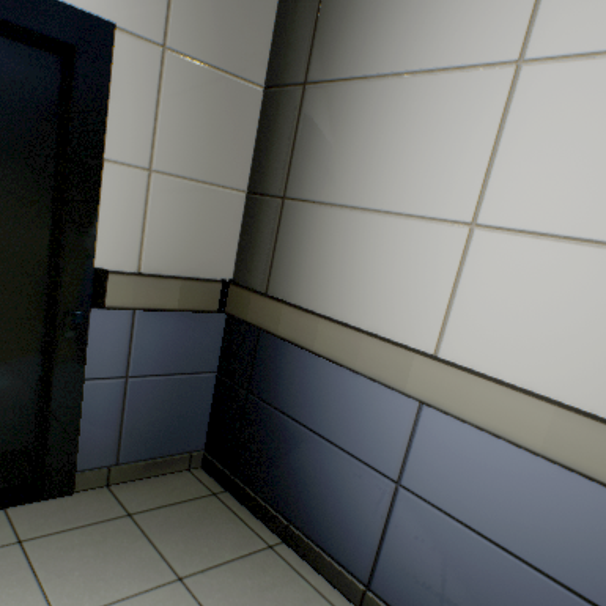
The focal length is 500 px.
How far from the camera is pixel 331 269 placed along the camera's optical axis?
2.26 metres

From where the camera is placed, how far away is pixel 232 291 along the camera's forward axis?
8.83ft

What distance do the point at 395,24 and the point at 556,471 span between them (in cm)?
171

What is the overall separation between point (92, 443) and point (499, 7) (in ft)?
8.01

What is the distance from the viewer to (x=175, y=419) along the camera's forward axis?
2734mm

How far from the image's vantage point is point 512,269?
5.57 ft

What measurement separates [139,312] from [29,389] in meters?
0.63

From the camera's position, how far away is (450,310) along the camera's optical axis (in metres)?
1.84

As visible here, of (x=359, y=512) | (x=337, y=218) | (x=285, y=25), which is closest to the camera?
(x=359, y=512)

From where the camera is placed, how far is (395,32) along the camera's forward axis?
82.3 inches

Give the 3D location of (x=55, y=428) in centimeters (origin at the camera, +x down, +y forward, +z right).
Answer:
(60, 224, -117)

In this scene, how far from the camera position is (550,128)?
1653 mm

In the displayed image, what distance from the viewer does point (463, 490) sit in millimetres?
1751

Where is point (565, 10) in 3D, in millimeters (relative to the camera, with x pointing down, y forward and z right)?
(-837, 1653, 757)

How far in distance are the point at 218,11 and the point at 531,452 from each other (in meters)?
2.22

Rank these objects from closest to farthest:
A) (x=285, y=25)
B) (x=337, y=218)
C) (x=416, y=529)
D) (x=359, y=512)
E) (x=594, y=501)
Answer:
(x=594, y=501)
(x=416, y=529)
(x=359, y=512)
(x=337, y=218)
(x=285, y=25)

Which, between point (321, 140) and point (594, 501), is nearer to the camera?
point (594, 501)

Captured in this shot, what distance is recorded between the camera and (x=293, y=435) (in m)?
2.38

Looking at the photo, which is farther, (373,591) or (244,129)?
(244,129)

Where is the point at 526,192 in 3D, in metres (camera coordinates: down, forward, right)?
(-0.33, 1.69, 0.69)

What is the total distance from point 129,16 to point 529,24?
4.87 ft

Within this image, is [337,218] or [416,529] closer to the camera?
[416,529]

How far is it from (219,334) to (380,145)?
1309mm
